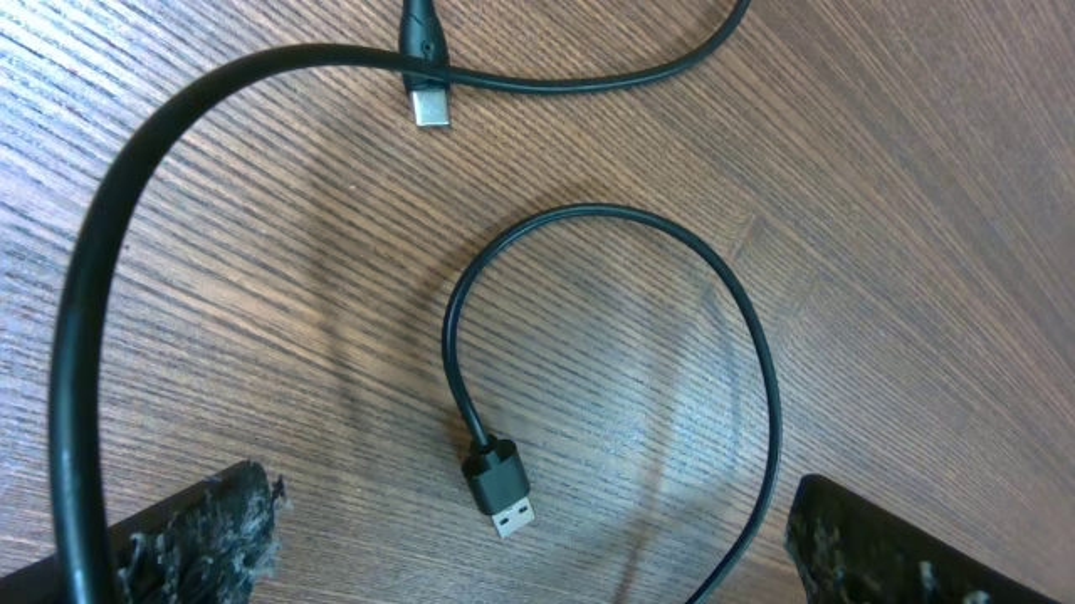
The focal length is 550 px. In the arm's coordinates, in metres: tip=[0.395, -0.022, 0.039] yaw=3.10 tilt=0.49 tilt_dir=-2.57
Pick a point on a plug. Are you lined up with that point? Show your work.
Plug: at (494, 472)
Going straight down, the gripper lands at: (459, 404)
Gap right in the image ≈ 0.008 m
Gap up in the image ≈ -0.019 m
Image right, in the arm's axes = (cos(yaw), sin(yaw)) = (cos(3.10), sin(3.10)) = (-0.999, 0.042)
Image up, in the arm's axes = (-sin(yaw), cos(yaw)) = (-0.042, -0.999)
Move = gap right · image right + gap up · image up = 0.008 · (-0.999, 0.042) + (-0.019) · (-0.042, -0.999) = (-0.007, 0.019) m
New position = tip + move = (0.395, -0.022) + (-0.007, 0.019) = (0.388, -0.003) m
Length of the move = √((-0.007)² + 0.019²) = 0.02025 m
Lined up (within 0.02 m)? 0.02025 ≥ 0.02, so no
